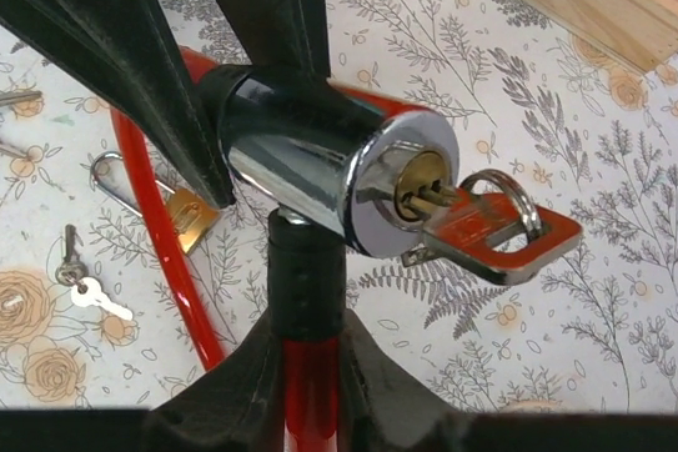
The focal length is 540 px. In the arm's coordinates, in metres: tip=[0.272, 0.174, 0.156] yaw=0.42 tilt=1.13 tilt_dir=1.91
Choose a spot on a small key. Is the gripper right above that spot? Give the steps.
Small key: pixel (86, 299)
Spot straight below the gripper: (311, 320)
Error right in the picture ≈ -0.098 m
Error up in the picture ≈ 0.029 m
Picture right, in the arm's axes = (cos(yaw), sin(yaw)) = (cos(0.42), sin(0.42)) = (0.913, 0.408)
Picture up, in the arm's axes = (-sin(yaw), cos(yaw)) = (-0.408, 0.913)
Move = error right × picture right + error up × picture up = -0.098 × (0.913, 0.408) + 0.029 × (-0.408, 0.913) = (-0.101, -0.014) m
Target = tip + move = (0.272, 0.174) + (-0.101, -0.014) = (0.171, 0.160) m
Distance to move = √((-0.101)² + (-0.014)²) = 0.102 m
Lined up (within 0.02 m)? 0.102 ≥ 0.02, so no
